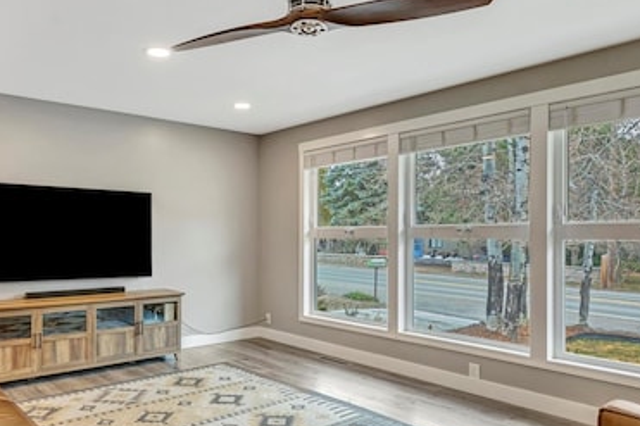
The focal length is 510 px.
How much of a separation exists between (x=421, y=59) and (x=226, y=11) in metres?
1.40

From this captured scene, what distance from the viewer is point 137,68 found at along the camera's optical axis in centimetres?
339

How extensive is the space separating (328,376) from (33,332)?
2385 millimetres

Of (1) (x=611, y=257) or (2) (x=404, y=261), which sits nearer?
(1) (x=611, y=257)

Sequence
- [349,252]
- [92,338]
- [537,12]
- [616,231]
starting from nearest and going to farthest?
[537,12]
[616,231]
[92,338]
[349,252]

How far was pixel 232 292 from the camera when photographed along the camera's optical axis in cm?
551

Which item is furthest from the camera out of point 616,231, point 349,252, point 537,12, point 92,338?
point 349,252

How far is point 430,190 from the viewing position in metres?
4.36

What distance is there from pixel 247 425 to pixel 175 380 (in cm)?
111

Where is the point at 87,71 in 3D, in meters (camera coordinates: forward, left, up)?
(3.42, 1.64, 0.99)

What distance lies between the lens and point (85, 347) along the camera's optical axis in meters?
3.97

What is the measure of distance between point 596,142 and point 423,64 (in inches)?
47.0

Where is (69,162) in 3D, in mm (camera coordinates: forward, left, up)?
(4283, 2225, 440)

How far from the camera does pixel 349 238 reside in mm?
4937

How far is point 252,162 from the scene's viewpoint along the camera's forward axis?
577 centimetres

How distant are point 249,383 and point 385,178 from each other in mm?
2136

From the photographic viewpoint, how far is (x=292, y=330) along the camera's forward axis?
5.34 metres

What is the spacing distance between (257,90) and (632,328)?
3.02m

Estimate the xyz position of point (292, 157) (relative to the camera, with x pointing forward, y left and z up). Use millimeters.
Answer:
(5442, 319, 579)

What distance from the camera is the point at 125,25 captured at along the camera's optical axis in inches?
107

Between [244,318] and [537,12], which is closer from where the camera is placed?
[537,12]

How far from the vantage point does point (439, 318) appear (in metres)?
4.26
